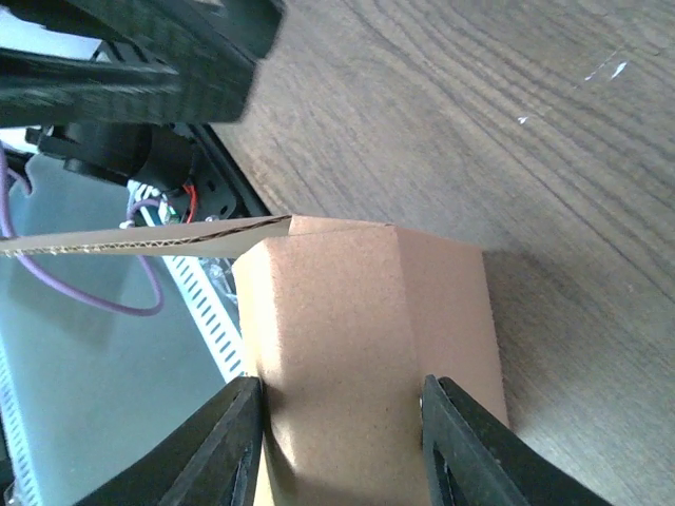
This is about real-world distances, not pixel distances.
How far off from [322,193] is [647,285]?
24.6 centimetres

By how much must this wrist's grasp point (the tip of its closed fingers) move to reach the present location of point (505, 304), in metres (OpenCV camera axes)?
(0.116, 0.001, 0.188)

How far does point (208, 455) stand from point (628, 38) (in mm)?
343

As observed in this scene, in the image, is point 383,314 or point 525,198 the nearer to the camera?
point 383,314

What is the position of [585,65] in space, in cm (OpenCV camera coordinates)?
(17.2, -12.8, 27.9)

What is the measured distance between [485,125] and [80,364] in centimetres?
53.0

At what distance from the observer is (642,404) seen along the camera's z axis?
0.239 metres

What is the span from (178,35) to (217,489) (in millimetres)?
82

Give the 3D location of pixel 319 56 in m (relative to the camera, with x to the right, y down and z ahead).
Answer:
(-0.016, -0.189, 0.394)

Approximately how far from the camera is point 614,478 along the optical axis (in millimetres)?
240

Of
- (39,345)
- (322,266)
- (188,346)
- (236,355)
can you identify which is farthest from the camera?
(39,345)

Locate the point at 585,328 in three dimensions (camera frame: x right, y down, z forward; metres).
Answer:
(0.158, 0.048, 0.258)

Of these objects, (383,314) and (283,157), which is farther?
(283,157)

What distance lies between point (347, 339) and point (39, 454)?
2.061 ft

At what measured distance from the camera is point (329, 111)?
378 millimetres

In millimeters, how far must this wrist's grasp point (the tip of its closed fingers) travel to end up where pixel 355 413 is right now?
7

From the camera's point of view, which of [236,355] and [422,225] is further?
[236,355]

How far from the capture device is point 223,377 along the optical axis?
1.289ft

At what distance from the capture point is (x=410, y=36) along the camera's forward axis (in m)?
0.348

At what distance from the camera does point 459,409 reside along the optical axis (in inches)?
2.99

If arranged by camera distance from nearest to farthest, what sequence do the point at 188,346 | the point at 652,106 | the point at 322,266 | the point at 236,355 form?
1. the point at 322,266
2. the point at 652,106
3. the point at 236,355
4. the point at 188,346

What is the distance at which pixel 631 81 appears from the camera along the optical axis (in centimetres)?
26.4

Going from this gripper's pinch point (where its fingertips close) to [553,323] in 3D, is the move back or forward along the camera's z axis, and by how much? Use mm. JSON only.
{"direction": "forward", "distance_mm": 172}

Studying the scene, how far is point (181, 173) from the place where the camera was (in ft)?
1.404

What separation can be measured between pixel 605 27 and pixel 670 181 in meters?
0.115

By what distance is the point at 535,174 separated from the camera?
0.934 ft

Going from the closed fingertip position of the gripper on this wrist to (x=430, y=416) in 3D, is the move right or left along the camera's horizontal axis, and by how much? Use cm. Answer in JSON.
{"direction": "right", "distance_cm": 1.9}
